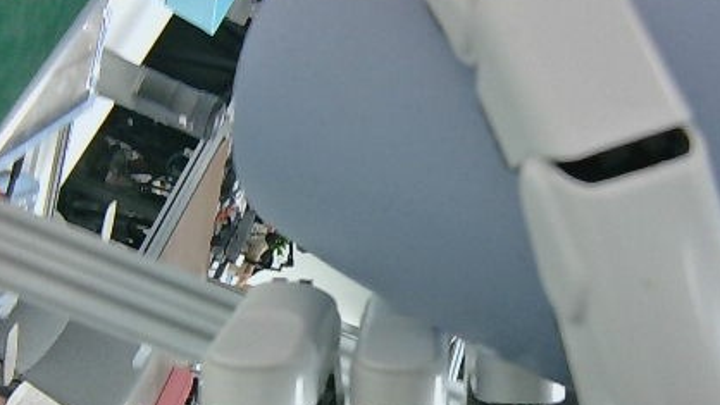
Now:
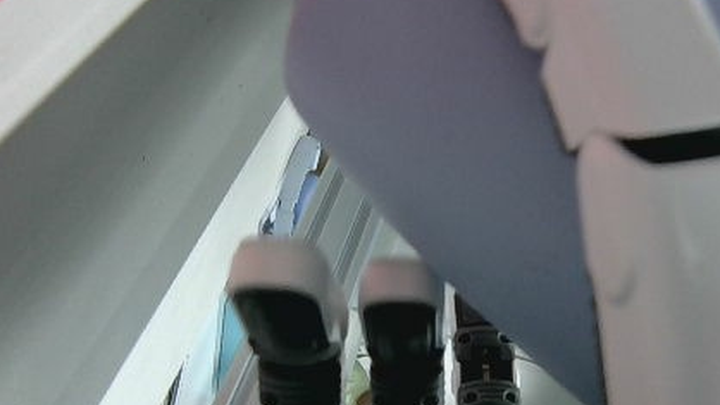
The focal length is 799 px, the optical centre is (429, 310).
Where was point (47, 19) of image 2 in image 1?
out of view
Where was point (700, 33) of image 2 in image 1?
moved
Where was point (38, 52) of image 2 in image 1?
out of view
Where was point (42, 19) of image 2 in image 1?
out of view
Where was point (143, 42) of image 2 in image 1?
out of view
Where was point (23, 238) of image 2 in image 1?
out of view
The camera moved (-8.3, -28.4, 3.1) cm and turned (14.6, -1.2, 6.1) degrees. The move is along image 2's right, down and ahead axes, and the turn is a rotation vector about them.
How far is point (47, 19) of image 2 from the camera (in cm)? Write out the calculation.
Same point in image 1: out of view, so can't triangulate
Depth ≈ 44.0 cm
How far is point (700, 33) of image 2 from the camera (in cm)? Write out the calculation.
Same point in image 1: it moved, so can't triangulate
Depth ≈ 8.0 cm
